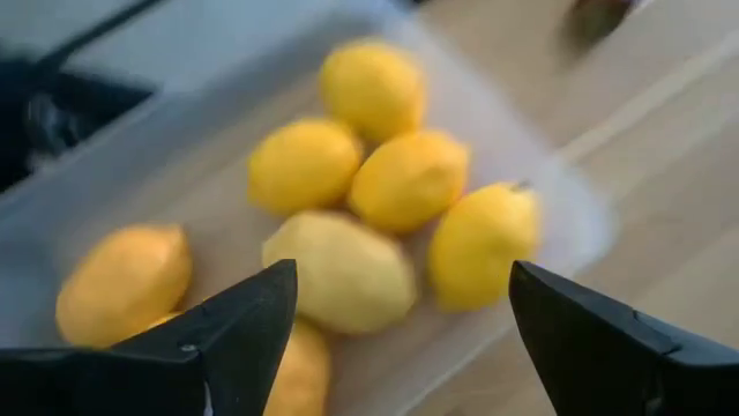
Question: Guess how far pixel [221, 324] is from the lens. Answer in cm. Reply in plain English.
Answer: Around 6.7 cm.

Question: Quick one: depth of pixel [37, 142]? Answer in cm. Reply in plain English.
Answer: Pixel [37, 142] sits about 22.9 cm away.

Question: What's the distance to pixel [293, 242] from the camera position? Answer in cm. Reply in plain English.
Answer: Close to 18.0 cm.

Question: Less than 50 cm between the lens and pixel [702, 84]? Yes or no?
Answer: yes

Question: Tell me how far into the scene pixel [296, 374] sits, measured from the camera. Answer in cm. Reply in plain English.
Answer: I'd say 16.9 cm.

Question: dist pixel [702, 84] to pixel [296, 374]? Answer in cm. Reply in plain English.
Answer: Close to 30.3 cm.

Question: How far apart are pixel [37, 142] and pixel [450, 341] in real space, point to point? Answer in cm. Reply in plain English.
Answer: I get 27.8 cm.

